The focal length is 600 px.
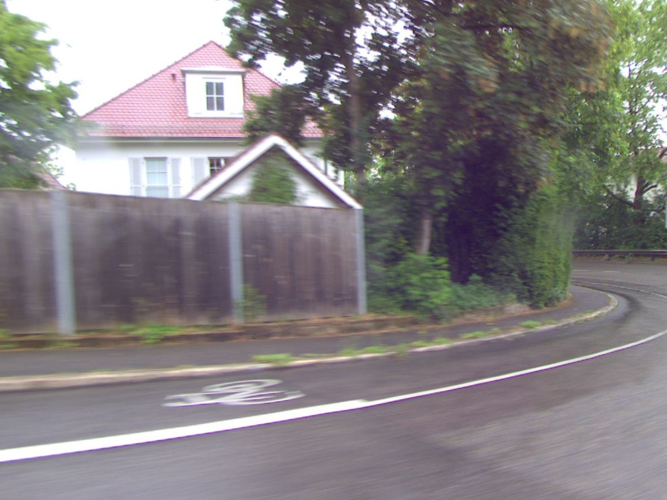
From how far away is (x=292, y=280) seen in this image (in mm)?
9732

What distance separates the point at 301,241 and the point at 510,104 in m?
4.40

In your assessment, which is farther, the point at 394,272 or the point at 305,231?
the point at 394,272

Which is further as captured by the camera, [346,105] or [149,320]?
[346,105]

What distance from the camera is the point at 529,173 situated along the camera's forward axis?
11681 millimetres

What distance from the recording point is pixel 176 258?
869cm

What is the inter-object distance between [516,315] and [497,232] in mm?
2211

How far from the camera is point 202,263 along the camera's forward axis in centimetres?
887

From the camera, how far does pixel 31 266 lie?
7.91m

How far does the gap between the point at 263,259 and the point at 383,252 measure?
295 cm

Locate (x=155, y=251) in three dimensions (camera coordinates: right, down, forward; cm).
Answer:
(-246, 2, 854)

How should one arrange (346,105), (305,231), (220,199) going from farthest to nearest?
(346,105) > (220,199) > (305,231)

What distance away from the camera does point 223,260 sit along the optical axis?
900cm

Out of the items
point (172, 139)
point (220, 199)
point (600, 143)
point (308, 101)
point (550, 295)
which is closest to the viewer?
point (220, 199)

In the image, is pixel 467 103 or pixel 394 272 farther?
pixel 394 272

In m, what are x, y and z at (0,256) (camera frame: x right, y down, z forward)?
(-4.10, 0.08, 7.78)

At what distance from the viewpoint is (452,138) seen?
13472mm

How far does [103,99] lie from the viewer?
2311 centimetres

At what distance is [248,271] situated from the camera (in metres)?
9.20

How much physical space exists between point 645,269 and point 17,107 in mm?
29994

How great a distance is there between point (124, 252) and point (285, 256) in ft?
7.85

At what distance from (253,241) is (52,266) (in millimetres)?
2711

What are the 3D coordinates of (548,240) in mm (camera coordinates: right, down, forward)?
(5497, -221, 14789)
